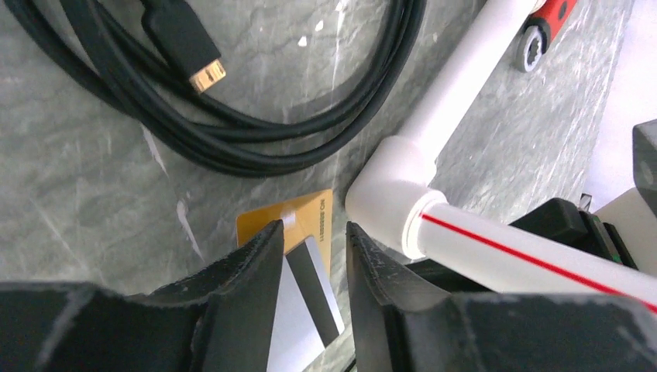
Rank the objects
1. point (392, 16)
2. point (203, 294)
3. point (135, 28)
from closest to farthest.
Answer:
point (203, 294), point (135, 28), point (392, 16)

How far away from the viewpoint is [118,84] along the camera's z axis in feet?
0.300

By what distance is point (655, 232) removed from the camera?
0.142 metres

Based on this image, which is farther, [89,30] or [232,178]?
[232,178]

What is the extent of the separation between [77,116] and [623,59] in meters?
0.642

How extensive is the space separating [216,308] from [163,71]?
7.9 centimetres

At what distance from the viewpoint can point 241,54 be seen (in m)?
0.123

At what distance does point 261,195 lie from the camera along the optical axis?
0.147 m

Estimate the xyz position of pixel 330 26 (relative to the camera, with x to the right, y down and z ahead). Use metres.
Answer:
(0.001, -0.070, 0.144)

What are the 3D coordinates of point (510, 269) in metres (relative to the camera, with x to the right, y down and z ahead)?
(0.065, 0.029, 0.118)

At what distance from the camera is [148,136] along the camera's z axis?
0.111 m

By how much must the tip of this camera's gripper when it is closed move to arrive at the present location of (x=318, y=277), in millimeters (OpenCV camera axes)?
(1, 33, 39)

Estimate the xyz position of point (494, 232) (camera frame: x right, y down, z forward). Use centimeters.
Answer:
(6.3, 1.7, 12.5)

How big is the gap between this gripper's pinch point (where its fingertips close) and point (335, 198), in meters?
0.033

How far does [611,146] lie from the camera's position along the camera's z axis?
556 mm

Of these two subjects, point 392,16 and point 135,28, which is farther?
point 392,16

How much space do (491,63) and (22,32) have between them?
0.668 feet

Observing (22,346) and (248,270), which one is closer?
(22,346)

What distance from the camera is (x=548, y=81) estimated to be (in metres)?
0.321

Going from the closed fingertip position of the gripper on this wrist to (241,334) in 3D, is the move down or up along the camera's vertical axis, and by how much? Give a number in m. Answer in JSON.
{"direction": "down", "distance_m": 0.018}

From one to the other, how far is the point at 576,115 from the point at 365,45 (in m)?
0.387

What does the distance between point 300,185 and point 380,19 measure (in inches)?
3.50

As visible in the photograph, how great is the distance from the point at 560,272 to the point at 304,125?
10.6 cm

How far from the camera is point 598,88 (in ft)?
1.435

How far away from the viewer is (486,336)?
31 mm

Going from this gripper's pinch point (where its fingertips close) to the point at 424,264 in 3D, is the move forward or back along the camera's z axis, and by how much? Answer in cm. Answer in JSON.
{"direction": "forward", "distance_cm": 4.4}

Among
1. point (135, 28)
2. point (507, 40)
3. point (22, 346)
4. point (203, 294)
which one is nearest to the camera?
point (22, 346)
